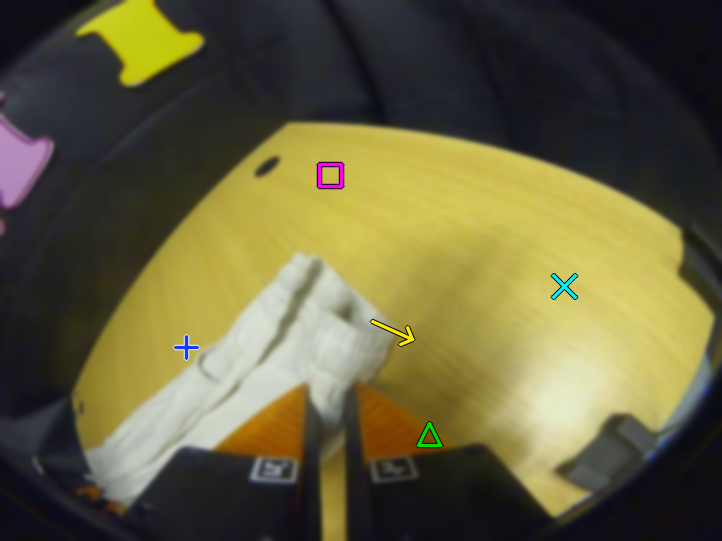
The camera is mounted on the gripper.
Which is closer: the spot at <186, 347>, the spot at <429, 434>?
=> The spot at <429, 434>.
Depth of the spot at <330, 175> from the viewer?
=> 30.4 cm.
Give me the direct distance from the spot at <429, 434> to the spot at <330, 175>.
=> 30.1 cm.
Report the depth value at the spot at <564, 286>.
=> 13.2 cm.
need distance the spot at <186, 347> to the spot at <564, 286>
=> 35.6 cm.
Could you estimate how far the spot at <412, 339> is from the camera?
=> 16.2 cm.
